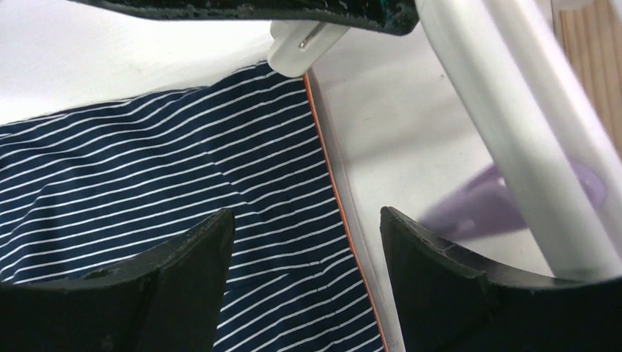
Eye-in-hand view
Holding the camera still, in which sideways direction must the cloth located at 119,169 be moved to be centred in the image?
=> right
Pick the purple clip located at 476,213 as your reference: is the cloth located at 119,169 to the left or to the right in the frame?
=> left
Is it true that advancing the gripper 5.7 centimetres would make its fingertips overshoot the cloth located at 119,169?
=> Yes
